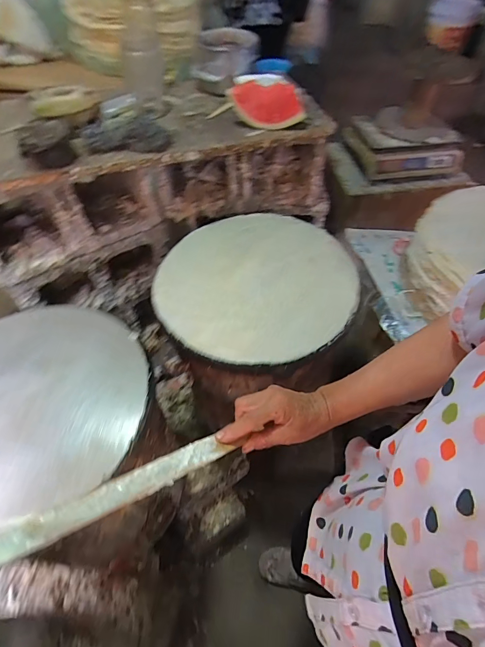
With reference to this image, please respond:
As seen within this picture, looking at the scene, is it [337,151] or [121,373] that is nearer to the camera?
[121,373]

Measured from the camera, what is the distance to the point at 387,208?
4.336 feet

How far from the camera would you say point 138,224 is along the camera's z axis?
85.3 cm

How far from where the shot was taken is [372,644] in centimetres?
31.6

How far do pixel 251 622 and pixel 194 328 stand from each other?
0.95m

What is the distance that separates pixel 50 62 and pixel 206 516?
1.30 m

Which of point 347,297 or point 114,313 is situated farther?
point 114,313

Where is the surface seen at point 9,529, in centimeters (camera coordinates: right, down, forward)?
(-15.8, 14.0, 23.6)

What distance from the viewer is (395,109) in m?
1.23

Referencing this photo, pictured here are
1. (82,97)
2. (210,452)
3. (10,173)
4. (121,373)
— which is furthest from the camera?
(82,97)

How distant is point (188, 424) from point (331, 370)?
0.47m

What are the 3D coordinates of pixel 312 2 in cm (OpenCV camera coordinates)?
(42.7, -196.3, 212.8)

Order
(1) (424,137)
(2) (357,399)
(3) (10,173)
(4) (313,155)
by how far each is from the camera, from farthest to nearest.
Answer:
1. (1) (424,137)
2. (4) (313,155)
3. (3) (10,173)
4. (2) (357,399)

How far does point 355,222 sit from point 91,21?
1028 mm

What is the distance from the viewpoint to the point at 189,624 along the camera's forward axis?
38.72 inches

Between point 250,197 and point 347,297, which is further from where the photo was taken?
point 250,197

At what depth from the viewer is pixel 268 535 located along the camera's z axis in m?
1.11

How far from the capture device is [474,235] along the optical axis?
0.75 m

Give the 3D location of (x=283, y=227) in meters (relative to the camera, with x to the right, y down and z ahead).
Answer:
(0.088, -0.206, 0.749)

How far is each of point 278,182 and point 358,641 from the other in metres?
0.91

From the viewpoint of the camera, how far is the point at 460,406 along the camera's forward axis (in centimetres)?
25.3

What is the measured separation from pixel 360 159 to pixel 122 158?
91.8 centimetres

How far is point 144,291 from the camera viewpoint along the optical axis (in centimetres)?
97.1
